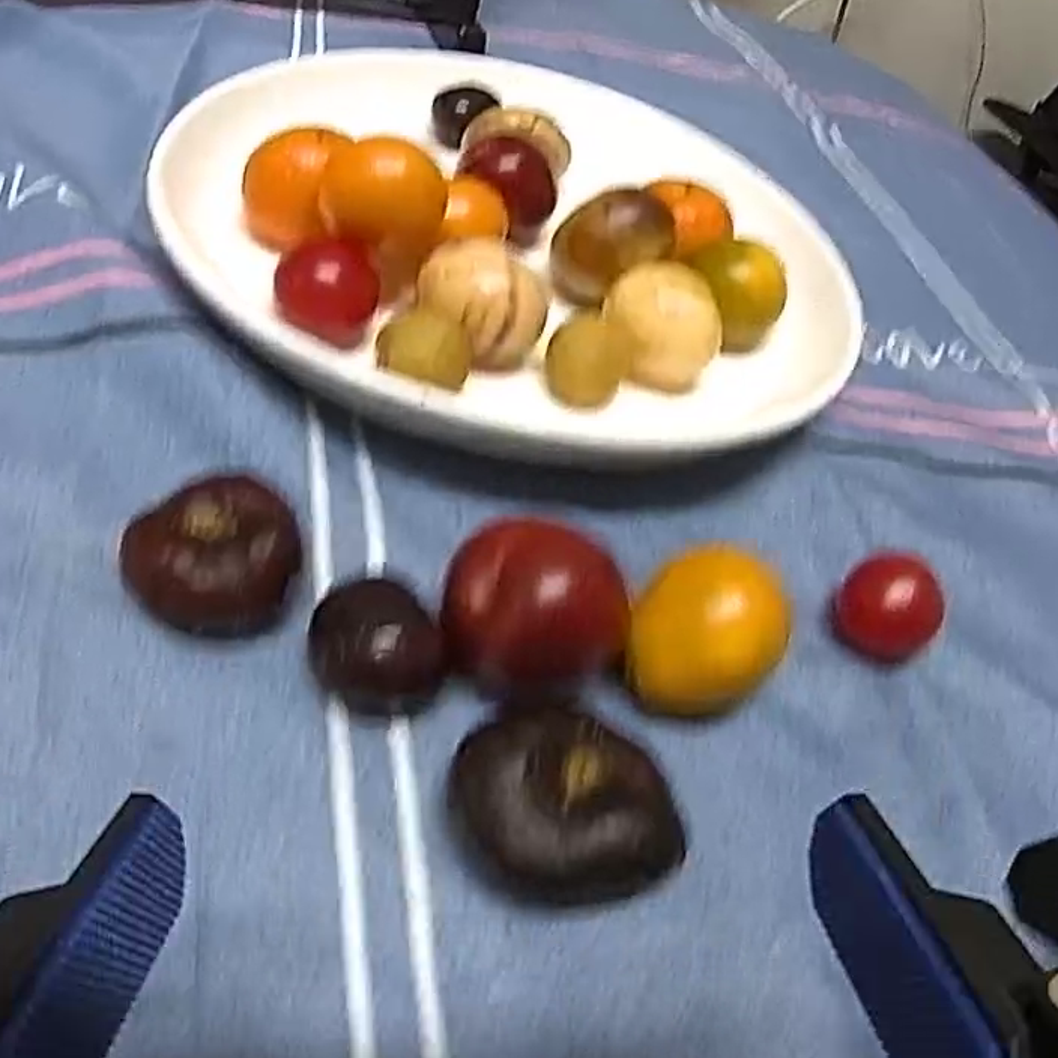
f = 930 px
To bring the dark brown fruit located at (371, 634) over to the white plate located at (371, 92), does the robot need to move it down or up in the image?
Up.
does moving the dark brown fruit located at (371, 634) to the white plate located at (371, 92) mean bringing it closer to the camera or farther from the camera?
Farther.
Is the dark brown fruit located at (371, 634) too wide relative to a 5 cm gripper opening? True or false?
False.
